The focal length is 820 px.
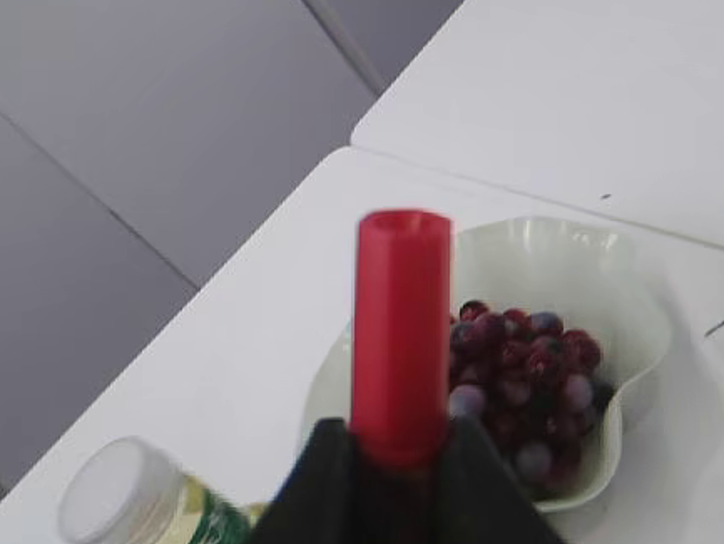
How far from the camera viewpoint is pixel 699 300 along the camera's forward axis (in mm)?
447

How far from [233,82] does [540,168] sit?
0.789 meters

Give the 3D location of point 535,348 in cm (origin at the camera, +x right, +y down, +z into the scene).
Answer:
(8.5, 3.8, 39.8)

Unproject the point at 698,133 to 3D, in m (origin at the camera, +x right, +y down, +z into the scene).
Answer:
(0.221, -0.091, 0.532)

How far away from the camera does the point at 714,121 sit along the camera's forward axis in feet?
1.734

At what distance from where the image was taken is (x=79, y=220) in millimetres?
1279

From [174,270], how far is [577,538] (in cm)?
106.3

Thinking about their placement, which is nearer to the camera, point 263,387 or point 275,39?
point 263,387

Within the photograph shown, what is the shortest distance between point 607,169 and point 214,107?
85.4 cm

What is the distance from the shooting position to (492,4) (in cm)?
83.5

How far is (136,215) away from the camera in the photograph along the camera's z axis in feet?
4.306

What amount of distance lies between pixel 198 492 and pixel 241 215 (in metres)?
1.103

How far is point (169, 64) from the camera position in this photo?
124.0cm

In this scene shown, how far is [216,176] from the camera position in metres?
1.340

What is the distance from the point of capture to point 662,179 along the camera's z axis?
524 mm

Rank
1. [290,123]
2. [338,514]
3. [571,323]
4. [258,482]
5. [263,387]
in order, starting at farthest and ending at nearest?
[290,123], [263,387], [258,482], [571,323], [338,514]

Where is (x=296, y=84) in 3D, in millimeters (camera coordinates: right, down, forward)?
(-105, -304, 1338)

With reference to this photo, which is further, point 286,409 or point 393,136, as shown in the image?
point 393,136

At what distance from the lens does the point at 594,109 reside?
0.617 metres

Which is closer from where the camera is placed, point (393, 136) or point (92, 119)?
point (393, 136)

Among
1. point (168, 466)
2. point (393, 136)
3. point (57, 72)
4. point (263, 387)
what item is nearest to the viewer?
point (168, 466)

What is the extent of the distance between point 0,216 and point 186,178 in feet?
0.891

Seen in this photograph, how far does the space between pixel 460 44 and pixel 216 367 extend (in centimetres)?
39.9
